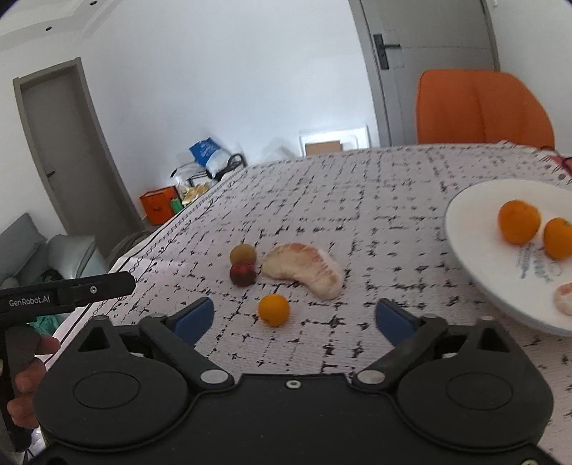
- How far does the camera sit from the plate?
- 154 mm
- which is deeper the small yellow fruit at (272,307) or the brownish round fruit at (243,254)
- the brownish round fruit
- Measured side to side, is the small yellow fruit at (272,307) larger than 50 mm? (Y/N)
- N
